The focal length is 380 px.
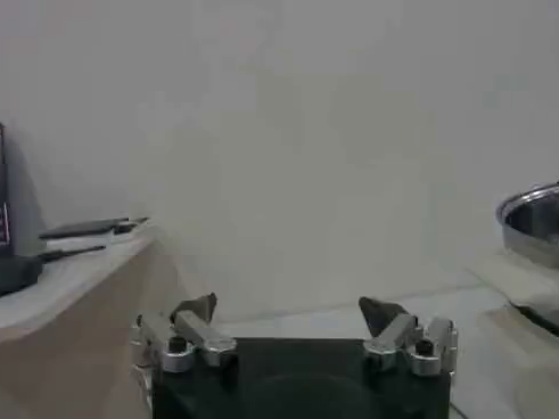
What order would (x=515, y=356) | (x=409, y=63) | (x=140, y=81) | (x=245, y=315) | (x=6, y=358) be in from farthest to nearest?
(x=6, y=358) > (x=245, y=315) > (x=140, y=81) > (x=409, y=63) > (x=515, y=356)

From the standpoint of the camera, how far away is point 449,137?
24.85 inches

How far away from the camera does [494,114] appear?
0.62 m

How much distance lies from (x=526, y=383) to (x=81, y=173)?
75.3cm

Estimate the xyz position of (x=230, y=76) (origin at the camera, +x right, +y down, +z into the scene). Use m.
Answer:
(-0.085, -0.229, 0.648)

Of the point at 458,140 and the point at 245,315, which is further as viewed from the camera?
the point at 245,315

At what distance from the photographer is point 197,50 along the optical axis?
64.5cm

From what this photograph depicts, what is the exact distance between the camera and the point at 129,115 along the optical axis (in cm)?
67.9

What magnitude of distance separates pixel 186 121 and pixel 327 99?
9.94 inches

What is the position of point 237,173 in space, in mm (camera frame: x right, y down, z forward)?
(-77, -65, 681)

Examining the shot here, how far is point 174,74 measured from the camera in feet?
2.15

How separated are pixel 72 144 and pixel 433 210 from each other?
67.4cm

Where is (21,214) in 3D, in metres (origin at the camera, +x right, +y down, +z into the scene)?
(-0.518, 0.010, 0.736)

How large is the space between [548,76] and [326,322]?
0.54 metres

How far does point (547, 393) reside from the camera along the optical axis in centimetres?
34.1

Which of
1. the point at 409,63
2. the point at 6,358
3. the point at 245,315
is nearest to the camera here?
the point at 409,63

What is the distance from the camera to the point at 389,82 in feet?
2.04

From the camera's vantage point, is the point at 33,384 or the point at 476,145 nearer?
the point at 476,145

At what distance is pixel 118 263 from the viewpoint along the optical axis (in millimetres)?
565

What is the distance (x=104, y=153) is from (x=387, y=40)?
54.0 centimetres

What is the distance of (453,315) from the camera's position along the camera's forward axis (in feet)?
1.98

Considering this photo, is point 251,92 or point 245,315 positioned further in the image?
point 245,315

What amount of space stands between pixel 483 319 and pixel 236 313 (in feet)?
1.55
